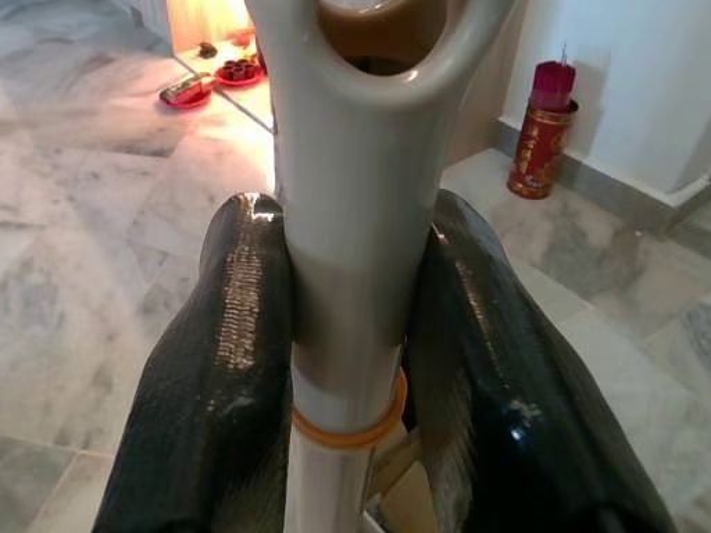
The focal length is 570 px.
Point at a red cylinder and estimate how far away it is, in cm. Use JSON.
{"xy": [539, 150], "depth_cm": 120.1}
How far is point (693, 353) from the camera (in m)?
0.945
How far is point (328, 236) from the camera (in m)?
0.072
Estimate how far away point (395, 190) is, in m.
0.066
